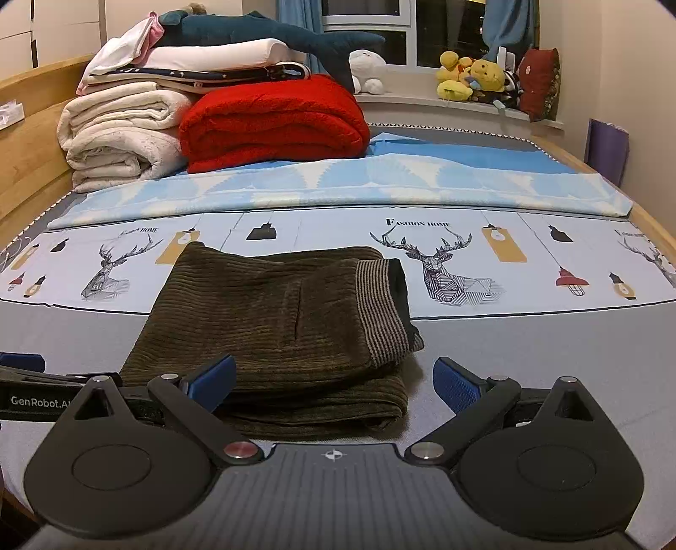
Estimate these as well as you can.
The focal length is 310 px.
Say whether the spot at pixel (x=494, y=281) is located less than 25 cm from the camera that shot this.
No
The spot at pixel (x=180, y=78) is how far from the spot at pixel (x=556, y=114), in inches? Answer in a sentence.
The spot at pixel (x=556, y=114) and the spot at pixel (x=180, y=78) are 61.8 in apart.
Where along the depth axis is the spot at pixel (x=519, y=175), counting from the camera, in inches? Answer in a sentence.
The camera is separated from the spot at pixel (x=519, y=175) by 31.6 in.
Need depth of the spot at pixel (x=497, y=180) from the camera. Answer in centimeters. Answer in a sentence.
The spot at pixel (x=497, y=180) has a depth from the camera of 75.4 cm.
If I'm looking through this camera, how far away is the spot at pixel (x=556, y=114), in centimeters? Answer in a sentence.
Relative to the camera, the spot at pixel (x=556, y=114) sits at a depth of 105.6 cm.
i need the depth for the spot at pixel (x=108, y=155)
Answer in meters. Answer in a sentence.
From the viewpoint of this photo, the spot at pixel (x=108, y=155) is 0.830 m away.
